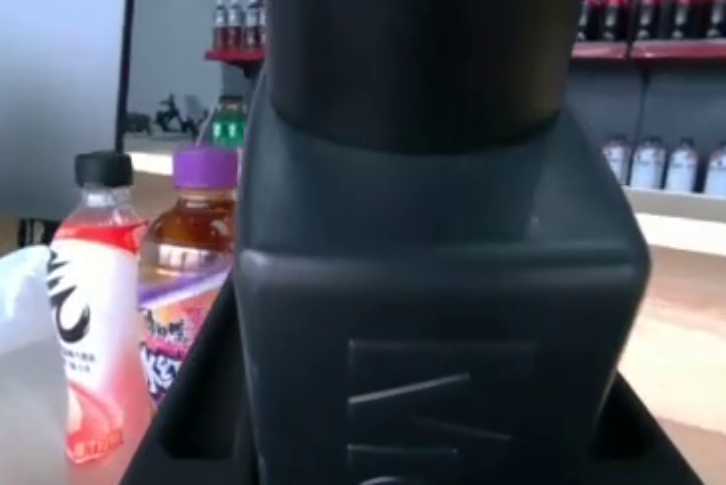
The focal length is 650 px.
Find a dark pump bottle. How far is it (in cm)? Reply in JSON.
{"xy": [425, 306], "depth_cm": 5.3}
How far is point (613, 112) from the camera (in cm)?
213.7
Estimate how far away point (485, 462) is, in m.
0.07
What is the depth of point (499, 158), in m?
0.06
